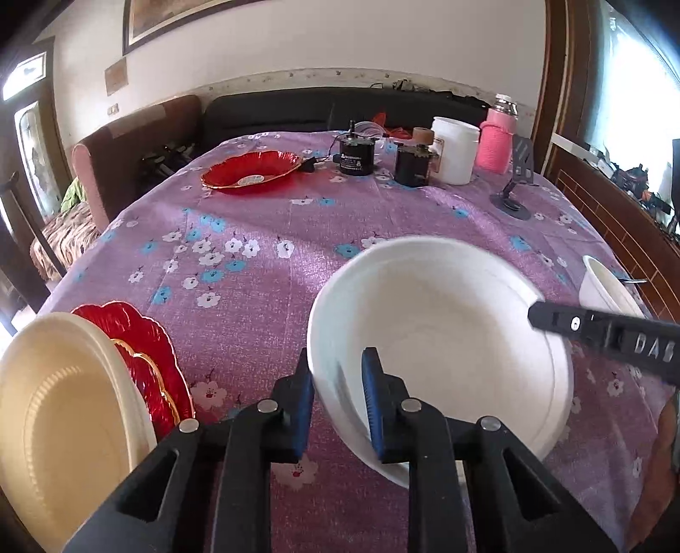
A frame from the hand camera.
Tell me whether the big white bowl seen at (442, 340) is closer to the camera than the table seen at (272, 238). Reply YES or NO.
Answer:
YES
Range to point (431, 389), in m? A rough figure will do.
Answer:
0.15 metres
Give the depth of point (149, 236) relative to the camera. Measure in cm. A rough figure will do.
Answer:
27 centimetres
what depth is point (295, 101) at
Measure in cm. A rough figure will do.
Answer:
120 centimetres
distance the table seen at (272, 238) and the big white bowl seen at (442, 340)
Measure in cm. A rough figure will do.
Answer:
18 centimetres
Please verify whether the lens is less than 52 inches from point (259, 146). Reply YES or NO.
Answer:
YES
